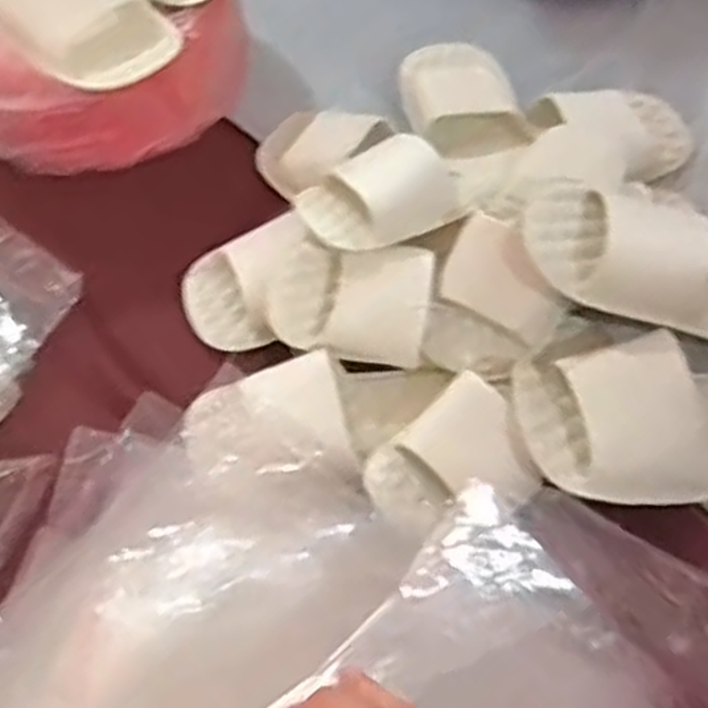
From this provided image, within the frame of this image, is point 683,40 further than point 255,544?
Yes

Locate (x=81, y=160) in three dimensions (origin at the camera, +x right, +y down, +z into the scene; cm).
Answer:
(-23.6, -16.8, 80.0)

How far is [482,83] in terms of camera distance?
0.825 m

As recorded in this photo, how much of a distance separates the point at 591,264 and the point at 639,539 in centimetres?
19.1

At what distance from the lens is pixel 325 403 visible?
0.683m

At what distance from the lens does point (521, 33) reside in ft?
2.948

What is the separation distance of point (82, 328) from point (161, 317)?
2.49 inches

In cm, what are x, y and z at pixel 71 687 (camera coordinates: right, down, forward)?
(-18.5, 21.7, 63.3)

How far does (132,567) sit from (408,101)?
463 mm

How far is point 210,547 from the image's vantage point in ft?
2.143

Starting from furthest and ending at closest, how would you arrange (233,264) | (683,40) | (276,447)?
(683,40) → (233,264) → (276,447)

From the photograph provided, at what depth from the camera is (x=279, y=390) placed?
69.2 centimetres

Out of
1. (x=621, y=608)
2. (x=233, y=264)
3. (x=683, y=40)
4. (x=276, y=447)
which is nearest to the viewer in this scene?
(x=621, y=608)

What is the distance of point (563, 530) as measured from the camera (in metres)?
0.633

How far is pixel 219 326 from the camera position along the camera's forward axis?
2.450 feet

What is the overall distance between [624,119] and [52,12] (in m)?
0.483

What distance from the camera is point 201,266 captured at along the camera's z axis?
76.7 cm

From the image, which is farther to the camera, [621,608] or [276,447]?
[276,447]

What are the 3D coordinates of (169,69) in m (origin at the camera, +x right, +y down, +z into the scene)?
(-0.152, -0.235, 0.758)

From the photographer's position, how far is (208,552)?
2.140ft

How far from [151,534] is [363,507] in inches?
5.83

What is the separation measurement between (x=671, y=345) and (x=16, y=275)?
0.512 meters
